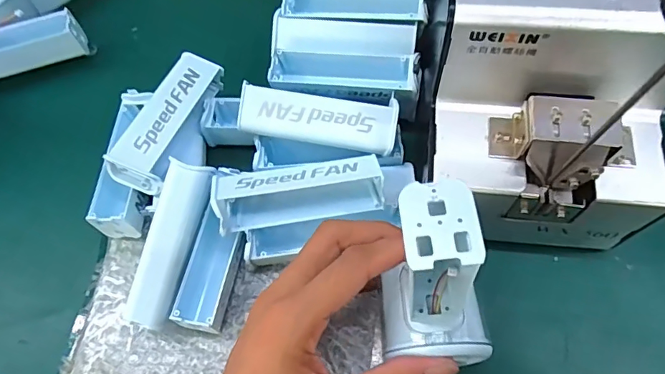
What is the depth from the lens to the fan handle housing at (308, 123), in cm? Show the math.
Edges: (240, 106), (396, 129)
Actual size parallel to the image plane ≈ 10.4 cm
Size in pixels = √((396 - 240)² + (129 - 106)²) = 158 px
Focal length ≈ 480 px
Distance from the camera = focal length · actual size / size in pixels = 480 · 10.4 / 158 = 31.6 cm
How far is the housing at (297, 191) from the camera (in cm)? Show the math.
Edges: (211, 206), (383, 183)
Actual size parallel to the image plane ≈ 10.6 cm
Size in pixels = √((383 - 211)² + (206 - 183)²) = 174 px
Distance from the camera = focal length · actual size / size in pixels = 480 · 10.6 / 174 = 29.2 cm
